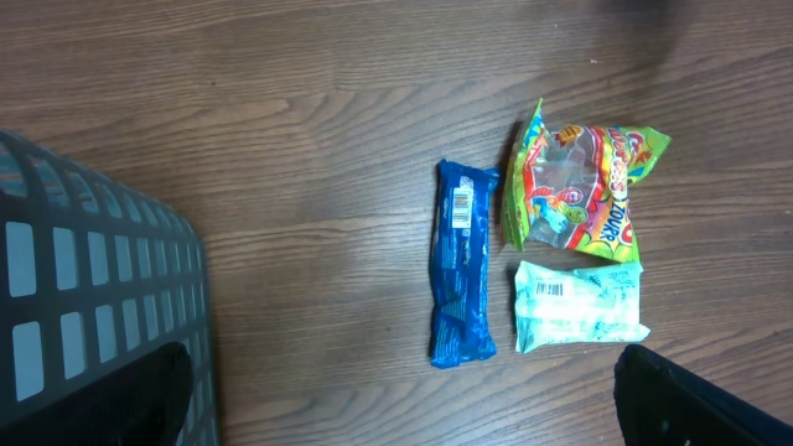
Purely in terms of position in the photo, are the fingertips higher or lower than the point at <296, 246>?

lower

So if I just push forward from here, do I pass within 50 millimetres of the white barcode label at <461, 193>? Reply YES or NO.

NO

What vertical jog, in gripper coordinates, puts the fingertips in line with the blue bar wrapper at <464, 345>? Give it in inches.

down 7.1 inches

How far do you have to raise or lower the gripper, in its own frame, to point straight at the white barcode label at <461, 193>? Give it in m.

down 0.063 metres

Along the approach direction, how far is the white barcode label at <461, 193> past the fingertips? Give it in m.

0.267 metres

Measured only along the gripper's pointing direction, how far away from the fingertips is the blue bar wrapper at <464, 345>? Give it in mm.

201 millimetres

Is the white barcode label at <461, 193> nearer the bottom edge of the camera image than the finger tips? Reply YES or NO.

NO

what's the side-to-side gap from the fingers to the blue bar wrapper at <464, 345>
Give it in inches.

right 2.3 inches

